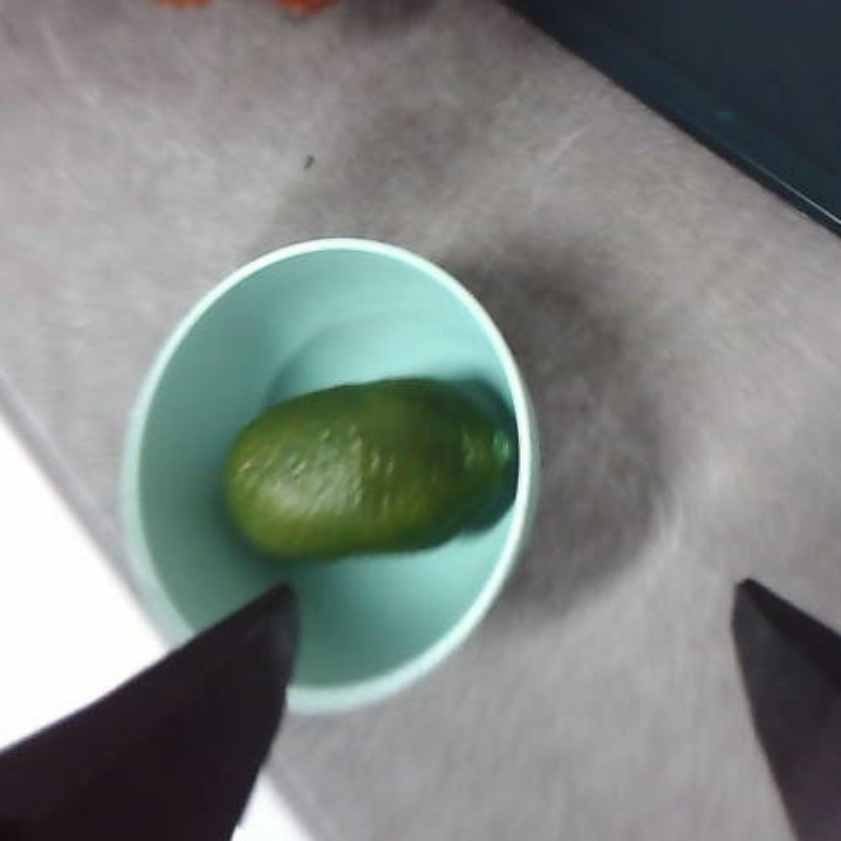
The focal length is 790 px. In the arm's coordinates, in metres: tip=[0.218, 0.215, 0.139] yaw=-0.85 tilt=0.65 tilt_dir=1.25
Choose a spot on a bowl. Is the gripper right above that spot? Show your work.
Bowl: at (167, 580)
Where the gripper would land: (655, 588)
Gap right in the picture ~ -0.120 m
Gap up in the picture ~ 0.001 m
Picture right, in the arm's axes = (cos(yaw), sin(yaw)) = (cos(-0.85), sin(-0.85)) = (0.660, -0.751)
Picture up, in the arm's axes = (-sin(yaw), cos(yaw)) = (0.751, 0.660)
Move = gap right * picture right + gap up * picture up = -0.120 * (0.660, -0.751) + 0.001 * (0.751, 0.660) = (-0.078, 0.091) m
Target = tip + move = (0.218, 0.215) + (-0.078, 0.091) = (0.140, 0.306) m
Length of the move = sqrt((-0.078)**2 + 0.091**2) = 0.120 m
Lined up (within 0.02 m)? 0.120 >= 0.02, so no
